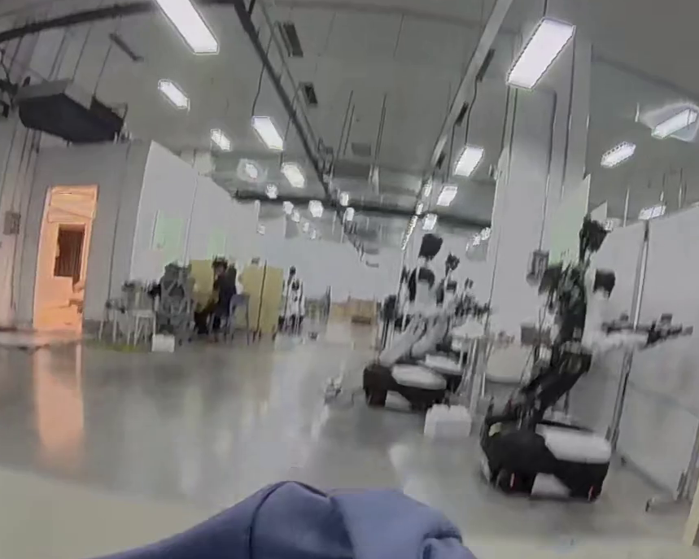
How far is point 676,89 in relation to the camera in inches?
240.99

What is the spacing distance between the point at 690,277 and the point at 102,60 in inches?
357.71

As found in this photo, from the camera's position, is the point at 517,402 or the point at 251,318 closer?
the point at 517,402

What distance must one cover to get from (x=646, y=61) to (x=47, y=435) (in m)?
8.272

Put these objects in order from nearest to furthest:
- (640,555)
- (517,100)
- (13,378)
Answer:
(640,555), (13,378), (517,100)

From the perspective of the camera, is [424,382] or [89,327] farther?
[89,327]

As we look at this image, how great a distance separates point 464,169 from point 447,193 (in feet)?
1.974

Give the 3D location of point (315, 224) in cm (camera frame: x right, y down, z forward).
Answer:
(-63.6, -101.5, 860.4)

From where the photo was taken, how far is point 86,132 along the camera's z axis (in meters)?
6.599

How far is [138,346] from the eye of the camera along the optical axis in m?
5.940

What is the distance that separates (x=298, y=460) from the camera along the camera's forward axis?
2.449m

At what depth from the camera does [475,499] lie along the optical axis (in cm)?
204.9

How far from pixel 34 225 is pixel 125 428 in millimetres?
6085

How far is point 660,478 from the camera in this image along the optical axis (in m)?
2.161

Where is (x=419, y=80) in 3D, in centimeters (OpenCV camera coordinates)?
(115.1, -368.3, 808.6)

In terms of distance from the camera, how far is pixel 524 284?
583.7 cm

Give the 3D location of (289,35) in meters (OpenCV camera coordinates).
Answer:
(-1.107, -4.184, 7.344)

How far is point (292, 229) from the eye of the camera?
28.171ft

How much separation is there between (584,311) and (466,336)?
1.513 m

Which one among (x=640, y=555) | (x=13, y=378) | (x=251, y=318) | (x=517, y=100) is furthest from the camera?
(x=251, y=318)

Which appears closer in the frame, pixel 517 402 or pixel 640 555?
pixel 640 555

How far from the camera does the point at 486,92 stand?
7.187 meters

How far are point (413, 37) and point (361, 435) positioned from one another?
6.332 m
